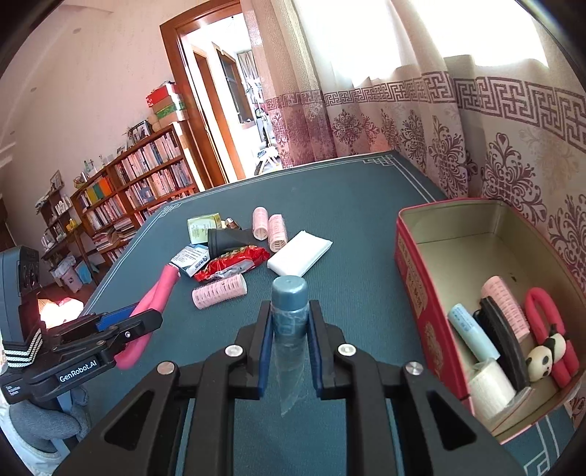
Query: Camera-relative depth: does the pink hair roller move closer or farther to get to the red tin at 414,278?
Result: closer
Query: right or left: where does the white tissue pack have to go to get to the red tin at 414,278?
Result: right
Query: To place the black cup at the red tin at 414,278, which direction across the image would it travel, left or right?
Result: right
